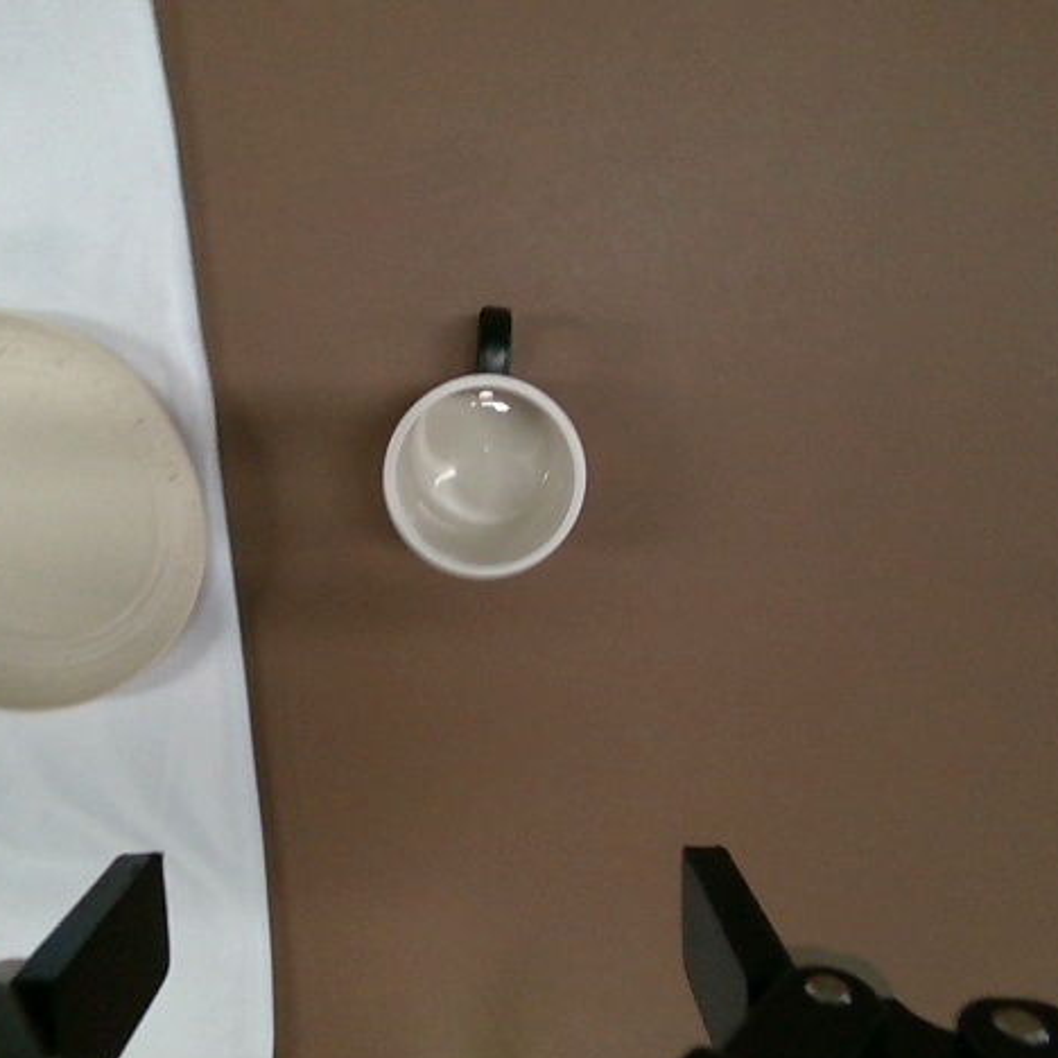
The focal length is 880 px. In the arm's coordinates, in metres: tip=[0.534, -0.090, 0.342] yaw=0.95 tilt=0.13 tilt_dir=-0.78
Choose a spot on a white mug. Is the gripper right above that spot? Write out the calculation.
White mug: pixel (484, 478)
Spot straight below the gripper: (470, 501)
Offset right in the picture ≈ 0.009 m
Offset up in the picture ≈ 0.014 m
Picture right, in the arm's axes = (cos(yaw), sin(yaw)) = (cos(0.95), sin(0.95)) = (0.582, 0.813)
Picture up, in the arm's axes = (-sin(yaw), cos(yaw)) = (-0.813, 0.582)
Move = offset right × picture right + offset up × picture up = 0.009 × (0.582, 0.813) + 0.014 × (-0.813, 0.582) = (-0.006, 0.015) m
New position = tip + move = (0.534, -0.090) + (-0.006, 0.015) = (0.528, -0.075) m
Distance to move = √((-0.006)² + 0.015²) = 0.016 m
Lined up (within 0.02 m)? 0.016 < 0.02, so yes
